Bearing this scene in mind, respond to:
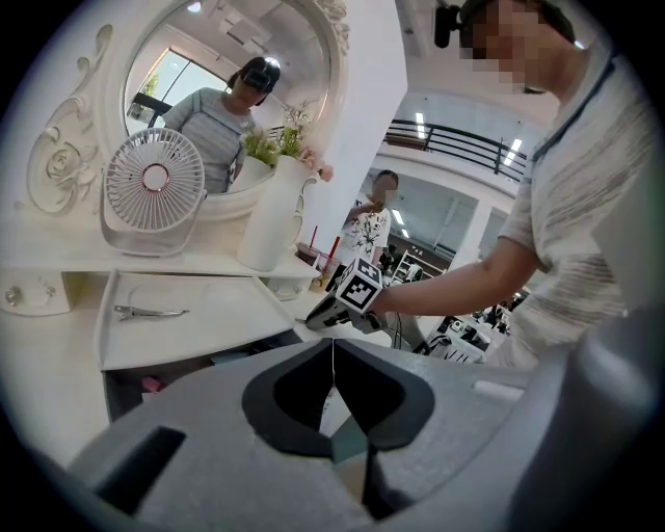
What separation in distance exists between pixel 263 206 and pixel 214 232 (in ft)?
0.437

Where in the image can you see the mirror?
(224, 94)

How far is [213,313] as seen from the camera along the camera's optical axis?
6.83 inches

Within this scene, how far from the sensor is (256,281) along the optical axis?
0.947 feet

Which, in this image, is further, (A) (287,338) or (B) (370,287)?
(B) (370,287)

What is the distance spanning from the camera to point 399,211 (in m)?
4.013

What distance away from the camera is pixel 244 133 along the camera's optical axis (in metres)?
0.338

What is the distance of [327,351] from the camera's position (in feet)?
0.301

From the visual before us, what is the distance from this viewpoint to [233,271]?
10.51 inches

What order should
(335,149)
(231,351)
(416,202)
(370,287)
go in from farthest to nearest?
(416,202), (335,149), (370,287), (231,351)

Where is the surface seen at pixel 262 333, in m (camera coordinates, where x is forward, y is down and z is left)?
(0.189, 0.095, 0.093)

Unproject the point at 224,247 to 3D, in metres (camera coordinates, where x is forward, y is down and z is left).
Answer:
(0.324, -0.032, 0.250)

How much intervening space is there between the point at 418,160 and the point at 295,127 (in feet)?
9.051

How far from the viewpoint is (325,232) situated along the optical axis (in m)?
0.659

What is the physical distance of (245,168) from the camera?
0.372 m

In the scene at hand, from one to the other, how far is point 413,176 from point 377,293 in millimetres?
2720

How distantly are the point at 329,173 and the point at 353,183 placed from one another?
37.3cm

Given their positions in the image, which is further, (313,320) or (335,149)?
(335,149)
